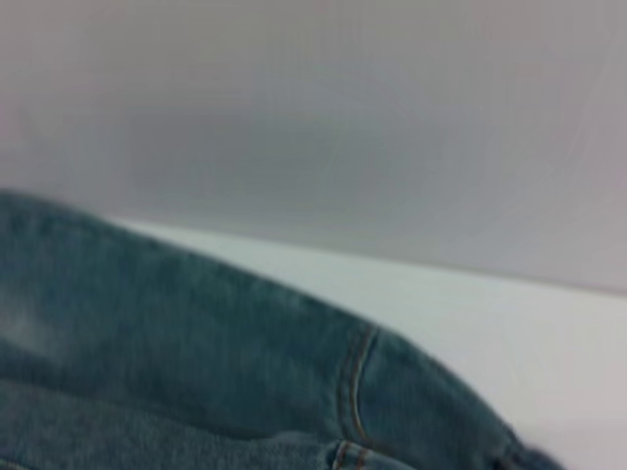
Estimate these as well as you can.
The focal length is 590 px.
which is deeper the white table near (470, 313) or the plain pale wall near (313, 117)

the white table

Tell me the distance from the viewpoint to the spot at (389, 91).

11.1 inches

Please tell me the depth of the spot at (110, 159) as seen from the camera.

15.6 inches

